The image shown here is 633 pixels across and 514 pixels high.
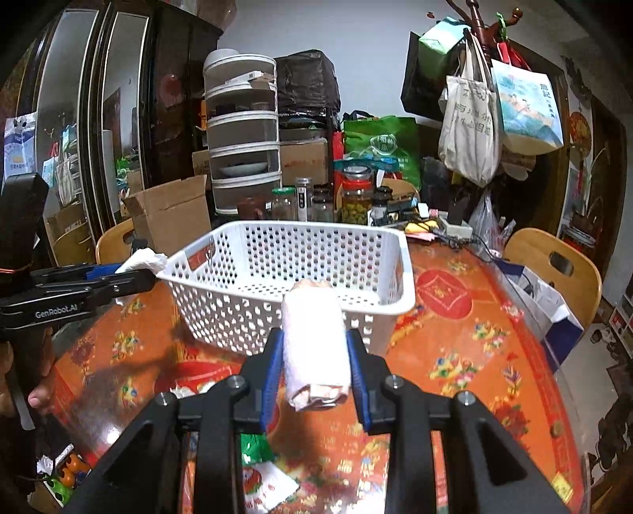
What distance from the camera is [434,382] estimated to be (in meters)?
0.251

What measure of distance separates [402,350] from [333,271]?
17.5 centimetres

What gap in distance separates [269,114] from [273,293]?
558 millimetres

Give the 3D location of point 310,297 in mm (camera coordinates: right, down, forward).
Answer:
(-2, 14, 131)

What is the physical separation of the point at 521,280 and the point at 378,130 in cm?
89.3

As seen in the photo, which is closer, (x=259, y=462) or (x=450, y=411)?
(x=450, y=411)

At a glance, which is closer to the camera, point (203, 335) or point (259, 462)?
point (259, 462)

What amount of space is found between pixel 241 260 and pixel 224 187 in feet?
1.188

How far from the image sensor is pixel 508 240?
0.710m

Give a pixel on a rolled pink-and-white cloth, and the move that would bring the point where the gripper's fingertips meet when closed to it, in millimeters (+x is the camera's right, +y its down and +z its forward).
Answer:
[312, 344], offset (-2, -4, -23)

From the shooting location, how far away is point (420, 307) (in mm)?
381

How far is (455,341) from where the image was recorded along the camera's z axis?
1.005 feet

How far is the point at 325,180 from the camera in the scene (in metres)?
1.096

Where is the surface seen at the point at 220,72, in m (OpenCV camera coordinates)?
(-0.288, -0.614, 0.516)

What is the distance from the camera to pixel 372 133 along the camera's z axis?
1013mm

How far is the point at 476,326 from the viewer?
0.326m

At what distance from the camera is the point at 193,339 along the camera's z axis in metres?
0.332

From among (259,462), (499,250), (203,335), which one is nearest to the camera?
(259,462)

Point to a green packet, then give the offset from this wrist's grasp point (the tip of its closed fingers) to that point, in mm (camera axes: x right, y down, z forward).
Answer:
(253, 446), offset (-58, 128, 50)
